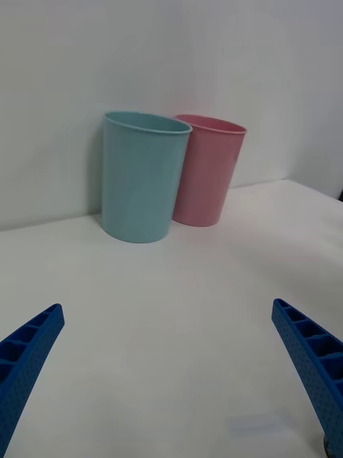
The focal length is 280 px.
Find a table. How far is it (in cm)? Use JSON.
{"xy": [186, 314], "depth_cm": 42.7}
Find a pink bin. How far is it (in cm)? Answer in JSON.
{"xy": [207, 172], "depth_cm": 60.1}
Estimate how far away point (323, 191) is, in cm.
141.6
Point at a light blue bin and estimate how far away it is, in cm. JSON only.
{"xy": [144, 179], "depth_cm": 50.1}
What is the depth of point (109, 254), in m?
0.528
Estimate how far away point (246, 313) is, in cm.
44.9
